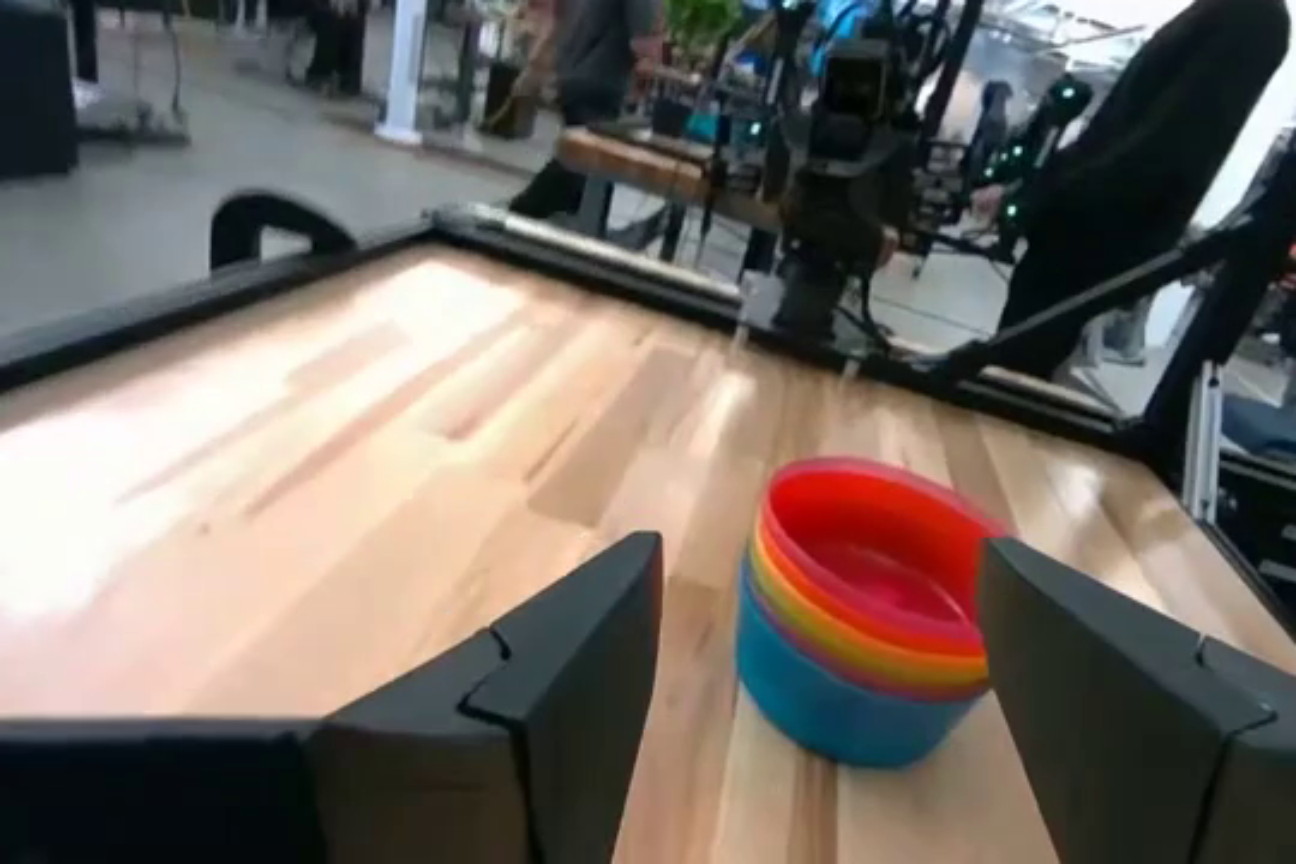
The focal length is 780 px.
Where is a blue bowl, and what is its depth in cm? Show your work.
Pixel: (872, 730)
Opposite edges: (738, 632), (933, 749)
Span in pixels = sqrt((933 - 738)^2 + (749 - 632)^2) = 227 px
Physical span: about 9.1 cm
Distance = focal length * physical span / span in pixels = 780 * 9.1 / 227 = 31.3 cm
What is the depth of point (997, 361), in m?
0.76
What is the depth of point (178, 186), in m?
3.29
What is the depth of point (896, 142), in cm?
52.3
